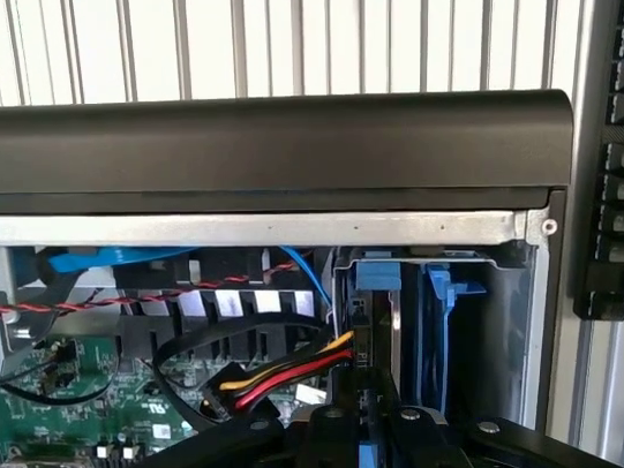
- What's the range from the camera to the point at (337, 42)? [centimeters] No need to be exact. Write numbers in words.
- thirty-one centimetres
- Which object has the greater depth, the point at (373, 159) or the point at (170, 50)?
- the point at (170, 50)
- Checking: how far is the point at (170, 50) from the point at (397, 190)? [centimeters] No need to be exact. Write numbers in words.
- twenty-five centimetres
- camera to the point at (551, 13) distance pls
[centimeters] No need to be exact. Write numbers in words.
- twenty-nine centimetres
